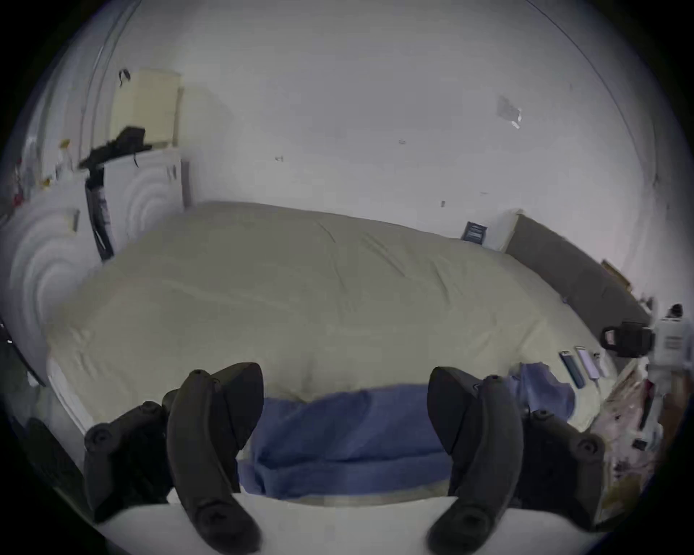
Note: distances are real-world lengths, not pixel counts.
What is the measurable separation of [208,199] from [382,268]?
1177 mm

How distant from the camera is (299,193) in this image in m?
1.073

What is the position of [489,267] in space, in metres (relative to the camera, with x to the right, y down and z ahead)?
(0.671, -0.051, 0.821)

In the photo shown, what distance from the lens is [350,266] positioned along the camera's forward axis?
1.998 feet

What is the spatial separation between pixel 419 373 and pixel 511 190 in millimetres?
1445

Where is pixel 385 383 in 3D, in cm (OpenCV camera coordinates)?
(6.3, 17.4, 30.8)

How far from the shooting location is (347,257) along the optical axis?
655 mm

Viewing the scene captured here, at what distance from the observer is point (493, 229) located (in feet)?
3.889

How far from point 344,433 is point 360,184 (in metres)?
1.109

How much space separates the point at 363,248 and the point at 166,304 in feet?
2.072

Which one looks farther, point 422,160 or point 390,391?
point 422,160

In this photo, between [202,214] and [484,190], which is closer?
[202,214]

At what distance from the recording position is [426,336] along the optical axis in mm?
410

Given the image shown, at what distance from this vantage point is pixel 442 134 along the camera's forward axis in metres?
0.886

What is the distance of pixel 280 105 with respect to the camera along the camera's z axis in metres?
0.794

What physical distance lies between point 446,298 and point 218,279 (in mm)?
616

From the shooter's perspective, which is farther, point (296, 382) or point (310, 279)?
point (310, 279)

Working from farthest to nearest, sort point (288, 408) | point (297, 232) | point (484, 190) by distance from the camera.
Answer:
point (484, 190), point (297, 232), point (288, 408)

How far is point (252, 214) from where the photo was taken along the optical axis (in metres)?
0.889

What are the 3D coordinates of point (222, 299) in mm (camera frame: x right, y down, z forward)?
(-273, 46, 396)

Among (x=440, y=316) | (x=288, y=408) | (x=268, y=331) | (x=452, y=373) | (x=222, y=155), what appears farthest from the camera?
(x=222, y=155)

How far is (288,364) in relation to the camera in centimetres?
30.9

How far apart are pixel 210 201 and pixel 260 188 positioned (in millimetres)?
368
